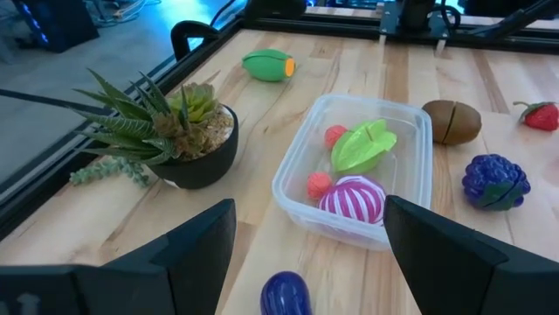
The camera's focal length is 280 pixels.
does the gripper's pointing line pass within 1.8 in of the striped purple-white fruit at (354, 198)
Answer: No.
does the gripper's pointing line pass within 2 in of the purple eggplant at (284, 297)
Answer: No.
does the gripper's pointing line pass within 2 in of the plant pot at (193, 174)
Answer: No.
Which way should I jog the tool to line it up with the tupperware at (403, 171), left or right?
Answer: I'd say right.
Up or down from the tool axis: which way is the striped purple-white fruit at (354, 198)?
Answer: Go down.
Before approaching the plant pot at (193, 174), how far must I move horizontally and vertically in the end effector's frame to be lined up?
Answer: The alignment correction needed for the plant pot at (193, 174) in the end effector's frame is 9.4 cm left and 4.8 cm down.
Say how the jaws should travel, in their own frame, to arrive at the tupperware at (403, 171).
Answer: You'd move 12.1 cm right, 6.1 cm down and 19.0 cm forward.
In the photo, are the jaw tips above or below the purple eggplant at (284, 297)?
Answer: The jaw tips appear above the purple eggplant at (284, 297) in the photo.
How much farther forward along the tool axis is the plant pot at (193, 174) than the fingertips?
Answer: 14.9 cm ahead.
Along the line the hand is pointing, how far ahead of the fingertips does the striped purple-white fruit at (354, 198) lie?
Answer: Around 11.1 cm forward.
